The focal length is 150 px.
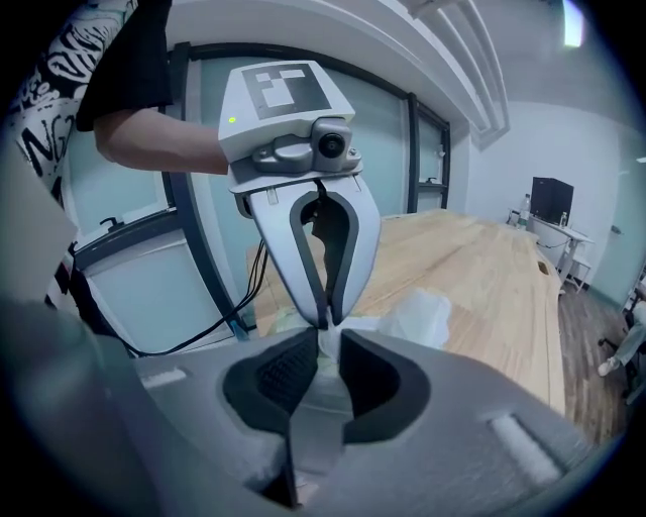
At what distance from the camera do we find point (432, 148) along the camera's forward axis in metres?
1.41

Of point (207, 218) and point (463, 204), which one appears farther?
point (463, 204)

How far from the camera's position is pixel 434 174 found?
5.167 feet

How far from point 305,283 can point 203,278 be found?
839mm

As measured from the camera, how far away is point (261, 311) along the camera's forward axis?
23.0 centimetres

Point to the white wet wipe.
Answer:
(332, 332)

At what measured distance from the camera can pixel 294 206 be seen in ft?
0.37

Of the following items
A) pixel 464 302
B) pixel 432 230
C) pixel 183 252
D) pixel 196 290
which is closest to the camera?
pixel 464 302

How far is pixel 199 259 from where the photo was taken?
62.5 centimetres

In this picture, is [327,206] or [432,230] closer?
[327,206]

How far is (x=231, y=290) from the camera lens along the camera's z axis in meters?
0.86

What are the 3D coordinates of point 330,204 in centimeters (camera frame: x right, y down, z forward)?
(0.4, -4.2, 12.6)

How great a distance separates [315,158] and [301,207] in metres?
0.04

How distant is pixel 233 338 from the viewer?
2.971 feet

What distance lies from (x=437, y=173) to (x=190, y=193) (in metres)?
2.47

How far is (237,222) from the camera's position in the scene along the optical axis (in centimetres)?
77.0

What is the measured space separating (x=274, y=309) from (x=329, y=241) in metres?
0.16

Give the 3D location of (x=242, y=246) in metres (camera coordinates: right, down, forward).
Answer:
(-0.486, -0.041, 0.829)
